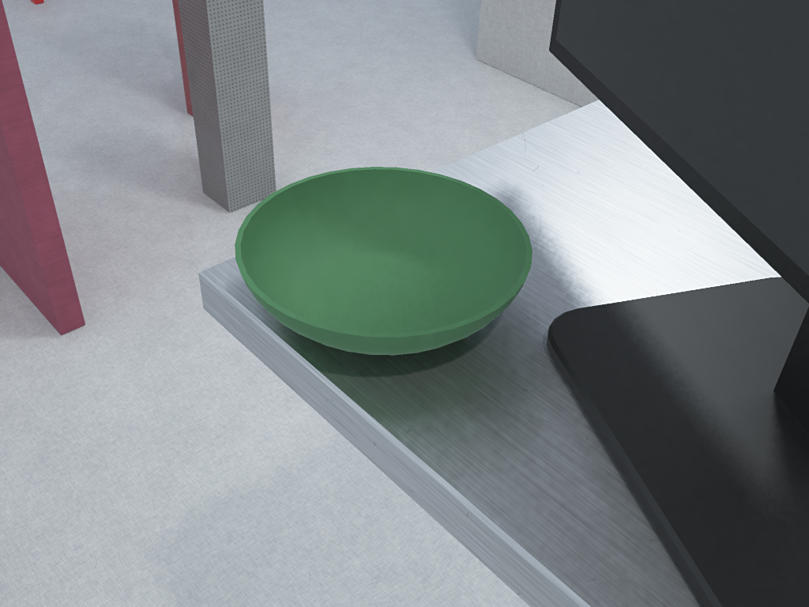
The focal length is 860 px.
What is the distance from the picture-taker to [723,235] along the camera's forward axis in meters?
0.536

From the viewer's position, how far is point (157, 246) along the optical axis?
180.9 centimetres

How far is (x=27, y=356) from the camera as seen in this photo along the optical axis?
1.534 metres

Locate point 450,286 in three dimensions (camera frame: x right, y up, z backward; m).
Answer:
(0.026, 0.009, -0.478)

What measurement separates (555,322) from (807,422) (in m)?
0.127

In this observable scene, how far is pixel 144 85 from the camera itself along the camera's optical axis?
2.416 metres

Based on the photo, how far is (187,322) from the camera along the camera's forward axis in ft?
5.323

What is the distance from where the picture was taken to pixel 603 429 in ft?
1.286

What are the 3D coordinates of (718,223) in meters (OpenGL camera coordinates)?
(0.200, 0.051, -0.547)

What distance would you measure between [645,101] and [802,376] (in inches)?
6.66

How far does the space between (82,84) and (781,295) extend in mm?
2316

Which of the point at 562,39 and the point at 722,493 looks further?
the point at 562,39

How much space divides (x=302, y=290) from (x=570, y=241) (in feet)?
0.558

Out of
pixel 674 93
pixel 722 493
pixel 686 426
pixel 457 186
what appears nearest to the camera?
pixel 722 493

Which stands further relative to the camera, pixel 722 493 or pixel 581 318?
pixel 581 318

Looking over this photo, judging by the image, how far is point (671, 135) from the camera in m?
0.447

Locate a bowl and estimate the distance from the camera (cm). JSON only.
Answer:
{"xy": [383, 258], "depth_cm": 49.7}

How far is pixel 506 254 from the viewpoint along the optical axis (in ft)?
1.542
